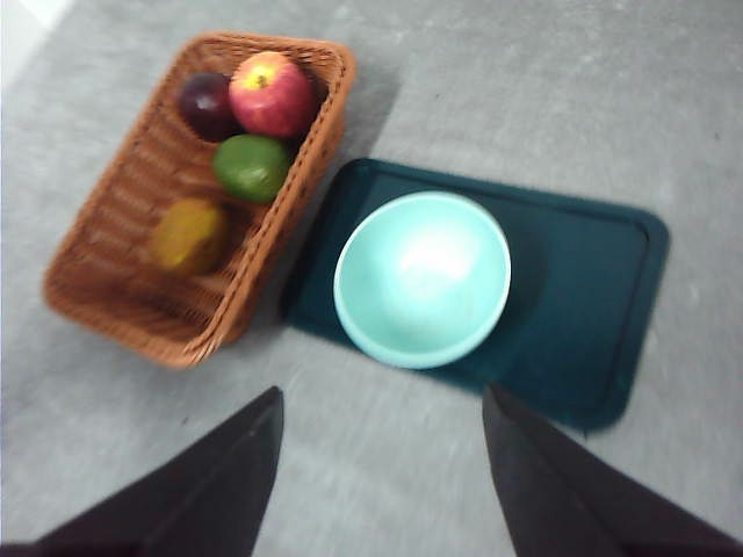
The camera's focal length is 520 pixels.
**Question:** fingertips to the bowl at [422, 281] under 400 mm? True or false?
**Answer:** true

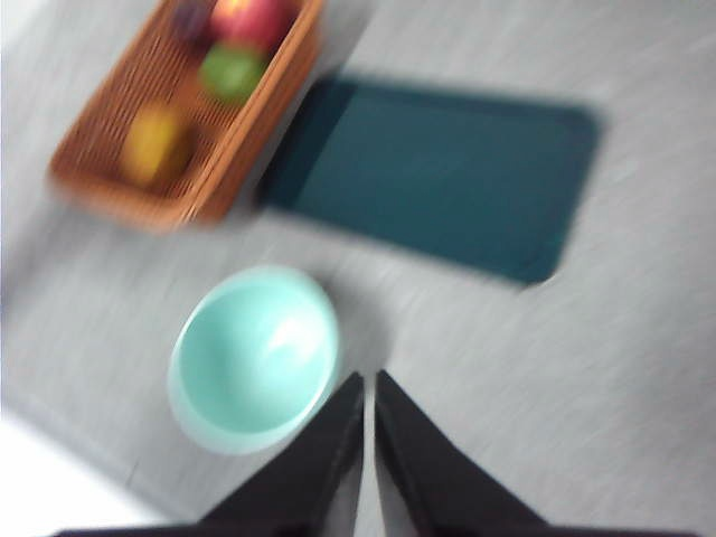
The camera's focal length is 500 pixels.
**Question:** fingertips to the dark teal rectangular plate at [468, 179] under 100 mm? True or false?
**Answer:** false

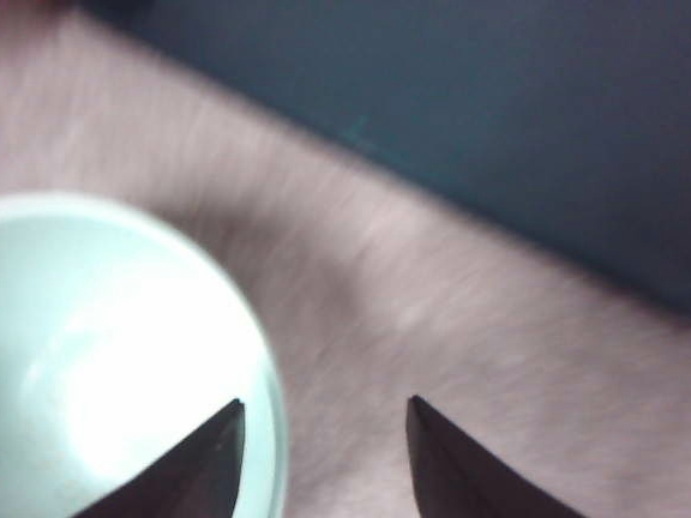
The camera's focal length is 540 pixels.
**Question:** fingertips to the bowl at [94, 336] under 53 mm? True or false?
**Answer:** false

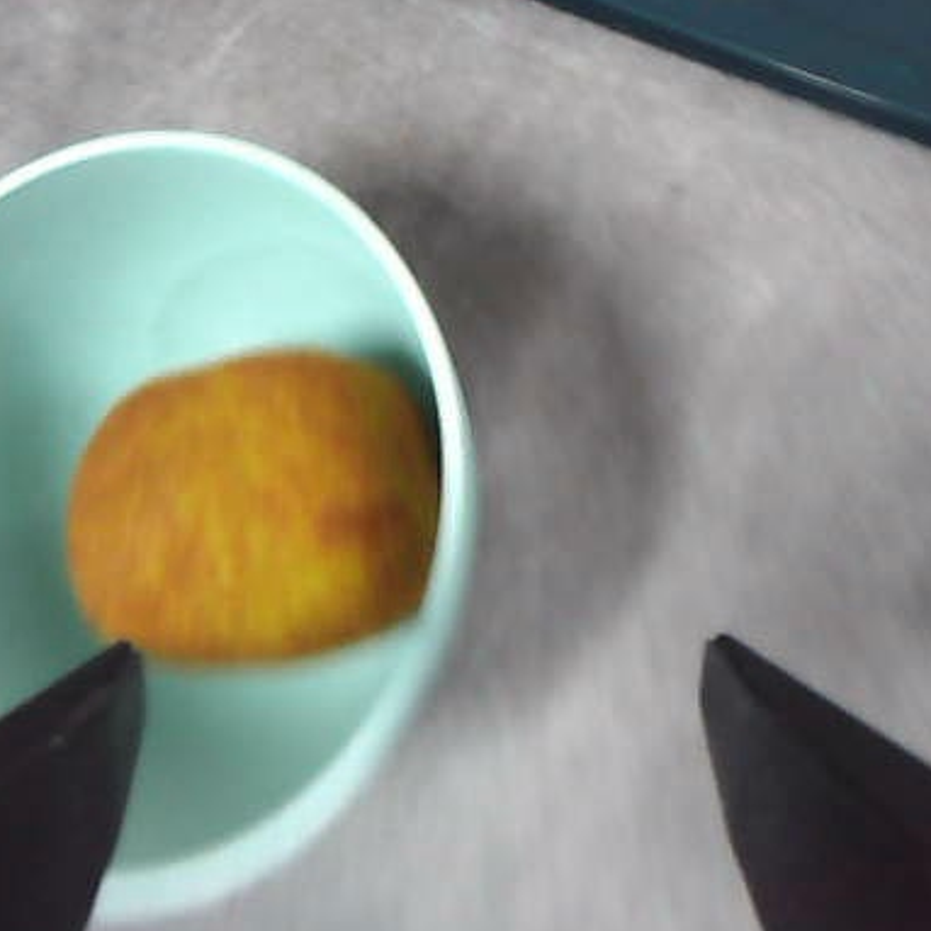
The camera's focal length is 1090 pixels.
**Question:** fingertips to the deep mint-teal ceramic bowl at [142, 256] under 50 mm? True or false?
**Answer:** false

